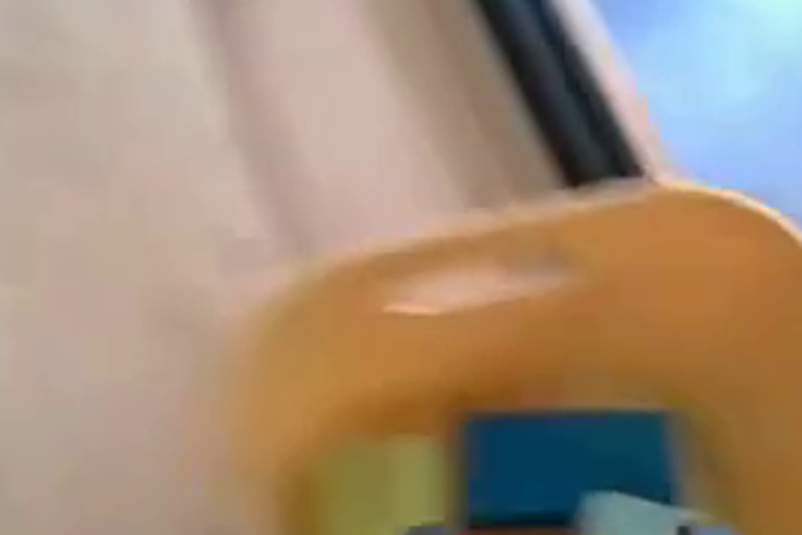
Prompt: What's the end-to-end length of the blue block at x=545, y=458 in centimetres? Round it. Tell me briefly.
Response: The span of the blue block at x=545, y=458 along its longest direction is 6 cm.

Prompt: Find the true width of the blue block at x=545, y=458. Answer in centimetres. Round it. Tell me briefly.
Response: The breadth of the blue block at x=545, y=458 is about 3 cm.

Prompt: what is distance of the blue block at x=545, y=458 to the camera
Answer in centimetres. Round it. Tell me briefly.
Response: Seen from the camera, the blue block at x=545, y=458 lies at a depth of 26 cm.

